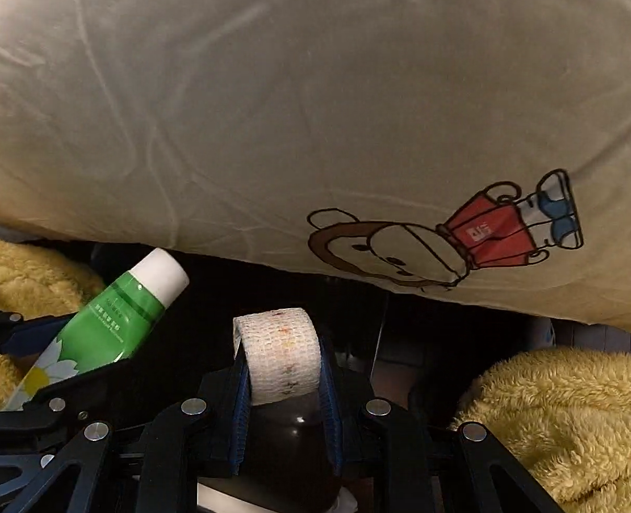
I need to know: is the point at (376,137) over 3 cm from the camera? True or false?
true
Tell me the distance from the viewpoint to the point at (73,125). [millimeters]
~85 mm
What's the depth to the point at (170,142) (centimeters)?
~9.3 cm
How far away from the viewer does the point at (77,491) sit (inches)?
~1.4 in
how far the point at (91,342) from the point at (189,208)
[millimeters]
~78 mm
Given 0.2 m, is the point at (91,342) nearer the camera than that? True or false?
true
